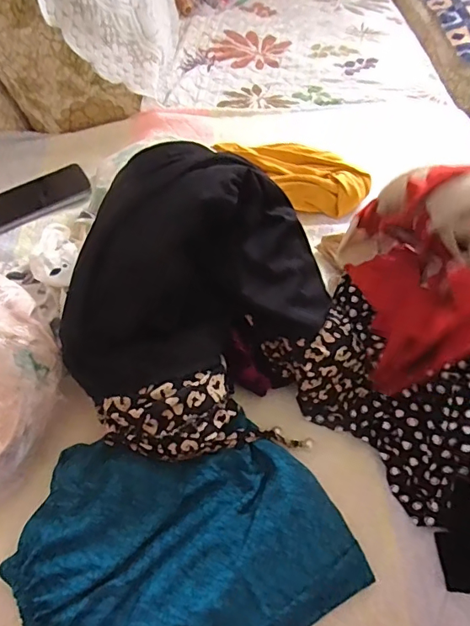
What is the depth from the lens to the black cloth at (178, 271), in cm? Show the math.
Edge pixels: (61, 351), (318, 265)
True size parallel to the image plane: about 24.2 cm
Apparent size = sqrt((318 - 61)^2 + (351 - 265)^2) = 271 px
Focal length: about 480 px
Distance from the camera = focal length * true size / apparent size = 480 * 24.2 / 271 = 42.9 cm
